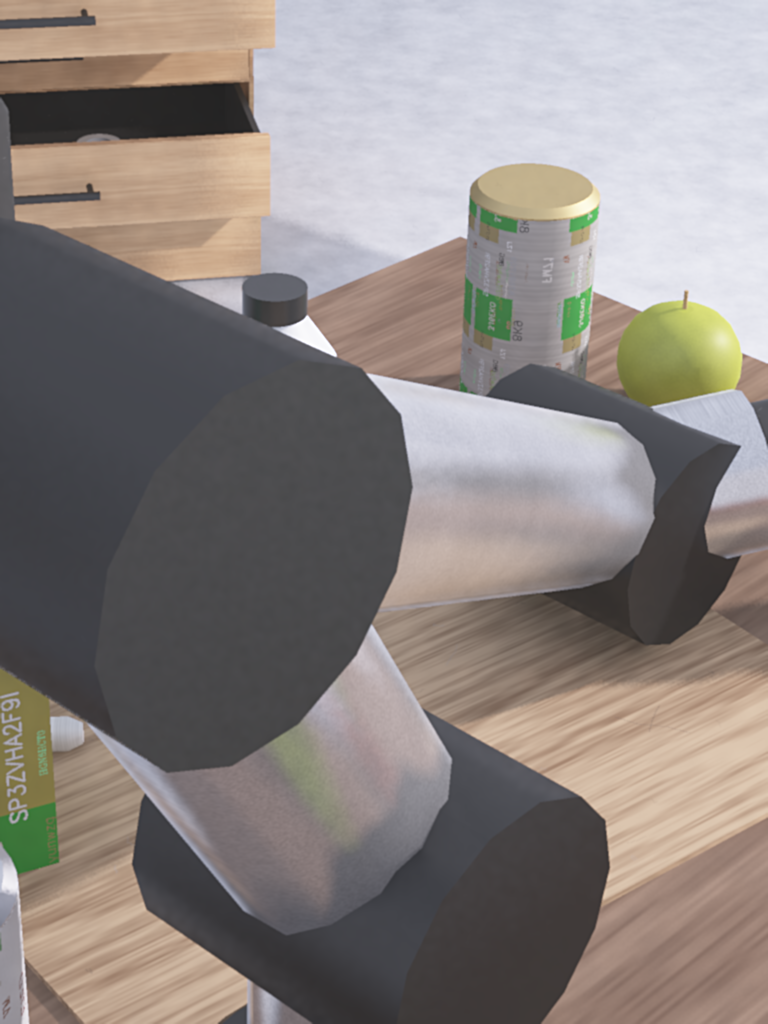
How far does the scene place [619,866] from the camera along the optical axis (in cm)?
85.4

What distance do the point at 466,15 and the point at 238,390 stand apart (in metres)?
3.387

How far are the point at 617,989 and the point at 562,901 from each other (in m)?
0.179

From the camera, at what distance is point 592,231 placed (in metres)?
1.111

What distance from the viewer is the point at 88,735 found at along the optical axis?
915mm

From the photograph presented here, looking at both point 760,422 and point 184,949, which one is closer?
point 184,949

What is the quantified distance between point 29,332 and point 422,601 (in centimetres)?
23.9

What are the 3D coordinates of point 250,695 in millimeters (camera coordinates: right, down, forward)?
(-29, 40, 482)

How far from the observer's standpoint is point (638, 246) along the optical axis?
2.949 metres

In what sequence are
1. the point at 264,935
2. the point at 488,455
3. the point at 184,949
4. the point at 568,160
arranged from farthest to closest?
the point at 568,160 > the point at 184,949 > the point at 488,455 > the point at 264,935

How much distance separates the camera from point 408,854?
1.936 ft

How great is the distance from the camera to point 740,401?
0.968 meters

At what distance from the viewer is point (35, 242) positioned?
0.497m

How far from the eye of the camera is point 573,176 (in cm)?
112.7

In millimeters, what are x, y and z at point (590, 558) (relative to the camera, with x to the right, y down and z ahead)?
(78, 18, 837)

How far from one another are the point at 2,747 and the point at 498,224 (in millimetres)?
418

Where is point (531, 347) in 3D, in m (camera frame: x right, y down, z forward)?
(0.075, -0.083, 1.126)

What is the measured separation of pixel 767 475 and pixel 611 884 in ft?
0.673

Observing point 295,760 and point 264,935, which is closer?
point 295,760

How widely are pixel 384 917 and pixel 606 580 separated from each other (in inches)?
14.25

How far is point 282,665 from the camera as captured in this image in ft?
1.599

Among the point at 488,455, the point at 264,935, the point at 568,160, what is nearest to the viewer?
the point at 264,935

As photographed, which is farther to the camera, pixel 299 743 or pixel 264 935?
pixel 264 935
